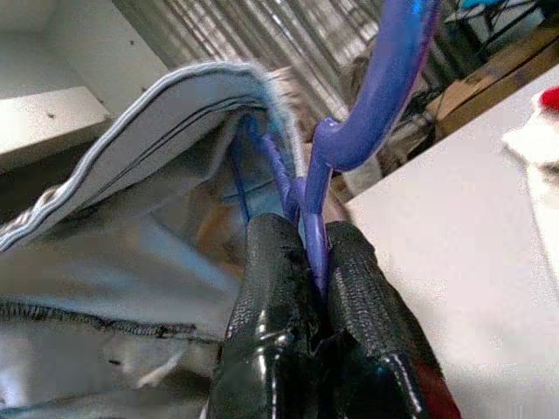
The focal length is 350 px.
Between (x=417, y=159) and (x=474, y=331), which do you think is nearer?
(x=474, y=331)

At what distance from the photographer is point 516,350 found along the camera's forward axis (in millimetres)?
230

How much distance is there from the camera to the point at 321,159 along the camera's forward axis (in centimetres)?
6.6

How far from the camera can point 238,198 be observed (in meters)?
0.16

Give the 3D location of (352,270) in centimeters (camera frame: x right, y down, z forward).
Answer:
(1.4, 1.2, 6.7)

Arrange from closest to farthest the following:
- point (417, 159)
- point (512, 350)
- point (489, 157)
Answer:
point (512, 350) < point (489, 157) < point (417, 159)

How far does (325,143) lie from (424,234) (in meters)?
0.40

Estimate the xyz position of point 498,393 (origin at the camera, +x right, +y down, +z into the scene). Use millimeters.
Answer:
(136, 115, 217)

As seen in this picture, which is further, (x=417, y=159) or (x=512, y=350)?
(x=417, y=159)

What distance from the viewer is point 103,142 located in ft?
0.35

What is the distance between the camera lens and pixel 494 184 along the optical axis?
0.40m

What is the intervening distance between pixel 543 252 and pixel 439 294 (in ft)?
0.29

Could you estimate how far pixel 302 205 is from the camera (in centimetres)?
8.4

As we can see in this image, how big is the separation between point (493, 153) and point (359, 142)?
0.49 m

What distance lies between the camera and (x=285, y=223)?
0.08 metres

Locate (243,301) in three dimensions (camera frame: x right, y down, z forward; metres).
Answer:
(-0.006, 0.017, 0.062)

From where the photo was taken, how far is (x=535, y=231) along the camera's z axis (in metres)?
0.30

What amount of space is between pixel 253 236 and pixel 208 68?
2.04 inches

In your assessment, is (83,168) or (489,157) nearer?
(83,168)

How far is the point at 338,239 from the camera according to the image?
76 millimetres

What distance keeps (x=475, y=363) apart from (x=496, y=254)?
111 mm

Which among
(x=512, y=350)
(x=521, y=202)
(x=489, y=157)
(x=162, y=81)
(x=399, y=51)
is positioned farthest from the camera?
(x=489, y=157)
